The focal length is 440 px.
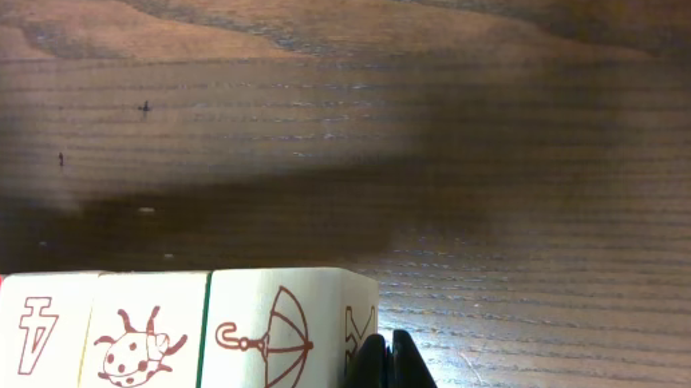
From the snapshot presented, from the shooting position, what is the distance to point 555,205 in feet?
0.424

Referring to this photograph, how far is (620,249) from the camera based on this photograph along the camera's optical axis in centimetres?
12.5

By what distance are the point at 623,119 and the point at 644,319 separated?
0.061m

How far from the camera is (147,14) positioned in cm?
15.6

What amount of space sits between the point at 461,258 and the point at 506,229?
0.017 meters

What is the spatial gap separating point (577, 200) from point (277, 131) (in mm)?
98

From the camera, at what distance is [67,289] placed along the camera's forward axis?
0.338 feet

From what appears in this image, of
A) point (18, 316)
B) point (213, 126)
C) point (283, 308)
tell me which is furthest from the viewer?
point (213, 126)

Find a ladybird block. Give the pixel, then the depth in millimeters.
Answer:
(138, 353), 93 millimeters

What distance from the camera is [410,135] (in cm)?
13.8

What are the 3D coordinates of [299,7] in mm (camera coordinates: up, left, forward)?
(61, 15, 145)

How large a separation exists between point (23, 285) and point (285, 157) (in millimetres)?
77

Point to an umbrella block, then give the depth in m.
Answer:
(272, 347), 0.084 m

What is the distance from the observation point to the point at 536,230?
130mm

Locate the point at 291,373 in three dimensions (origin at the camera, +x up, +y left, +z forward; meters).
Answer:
(-0.034, 0.010, 0.082)

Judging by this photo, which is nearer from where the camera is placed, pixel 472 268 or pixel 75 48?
pixel 472 268

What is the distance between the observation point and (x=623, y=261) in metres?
0.125

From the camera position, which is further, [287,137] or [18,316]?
[287,137]

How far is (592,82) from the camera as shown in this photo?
0.127 m
